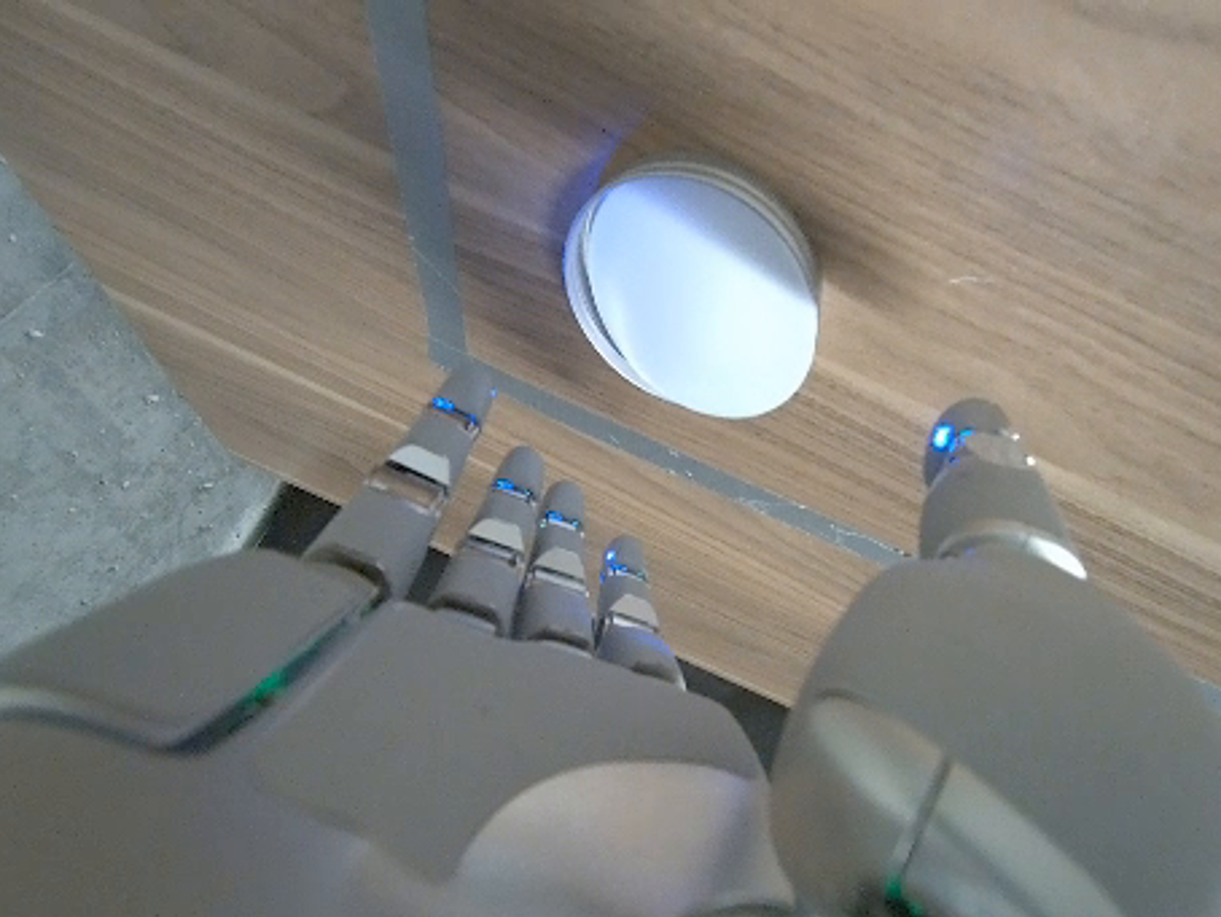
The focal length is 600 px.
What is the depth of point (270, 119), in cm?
20.6
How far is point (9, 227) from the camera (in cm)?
29.8
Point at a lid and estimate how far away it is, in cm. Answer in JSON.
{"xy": [692, 286], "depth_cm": 18.2}
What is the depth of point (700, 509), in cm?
30.8
